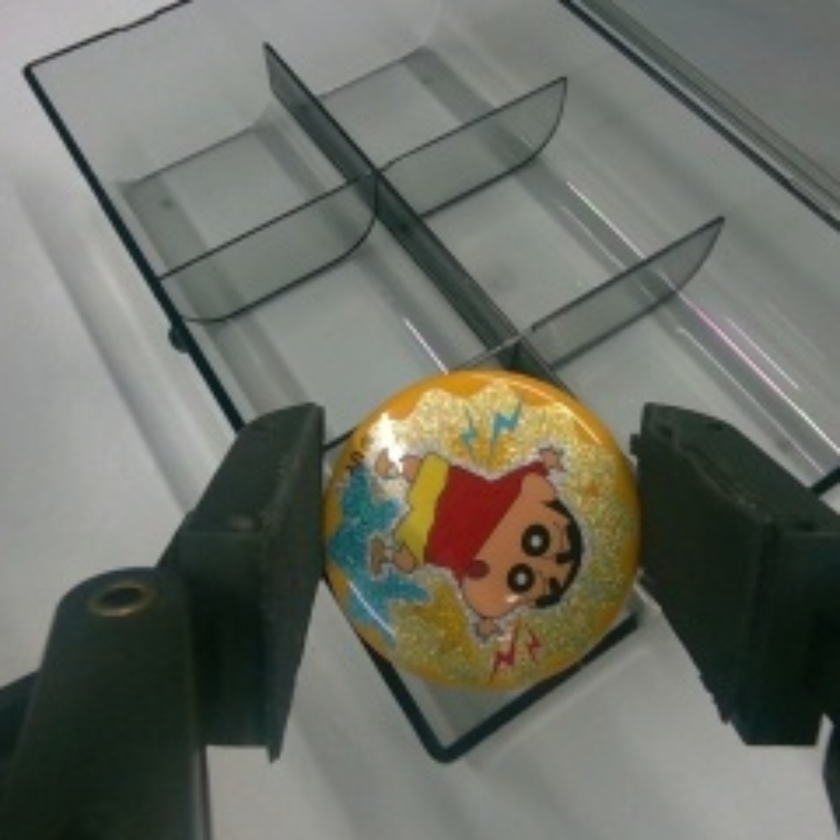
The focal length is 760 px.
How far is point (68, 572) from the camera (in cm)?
16.6
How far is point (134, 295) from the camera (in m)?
0.20
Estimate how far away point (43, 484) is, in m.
0.18
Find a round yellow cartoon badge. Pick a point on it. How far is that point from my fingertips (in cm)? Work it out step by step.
Where the fingertips would meet: at (471, 478), depth ≈ 11.2 cm
Round yellow cartoon badge: at (481, 502), depth ≈ 8.7 cm
Forward = object depth - fingertip depth = 8.7 - 11.2 = -2.5 cm
Right of the fingertips ≈ -0.1 cm
Down from the fingertips ≈ 0.1 cm
Total distance = √(forward² + right² + down²) = √((-2.5)² + (-0.1)² + 0.1²) = 2.5 cm
